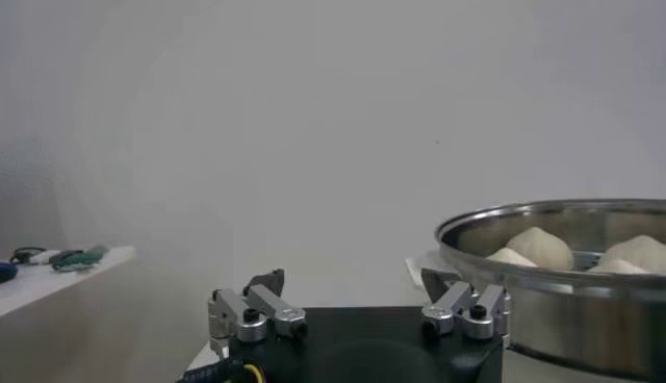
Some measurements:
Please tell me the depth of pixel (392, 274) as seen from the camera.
Roughly 0.685m.
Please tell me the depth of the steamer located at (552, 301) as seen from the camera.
Roughly 0.242m.
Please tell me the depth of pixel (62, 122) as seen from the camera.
Roughly 0.681m.
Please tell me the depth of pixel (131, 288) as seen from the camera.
Roughly 0.720m.
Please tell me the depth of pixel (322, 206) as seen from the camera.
Roughly 0.675m.
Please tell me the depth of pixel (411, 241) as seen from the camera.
Roughly 0.675m.
